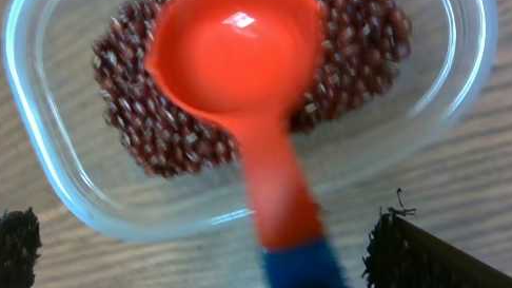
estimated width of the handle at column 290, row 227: 0.018m
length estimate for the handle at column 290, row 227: 0.040m
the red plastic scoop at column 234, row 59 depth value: 0.150m
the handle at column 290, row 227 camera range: 0.102m
